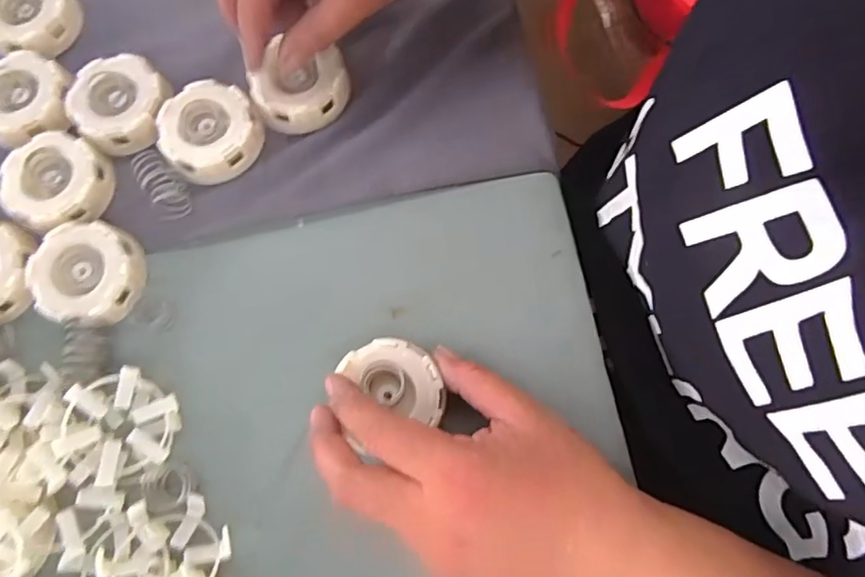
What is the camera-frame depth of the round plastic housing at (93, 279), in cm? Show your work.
Opposite edges: (25, 272), (147, 272)
Real span across the line of sight ≈ 7.2 cm
Span in pixels = 147 - 25 = 122 px
Focal length ≈ 570 px
Depth = focal length × real span / span in pixels = 570 × 7.2 / 122 = 33.6 cm
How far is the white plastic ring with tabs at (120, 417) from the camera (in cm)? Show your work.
Opposite edges: (59, 426), (182, 426)
Real span across the line of sight ≈ 6.6 cm
Span in pixels = 182 - 59 = 123 px
Depth = focal length × real span / span in pixels = 570 × 6.6 / 123 = 30.6 cm
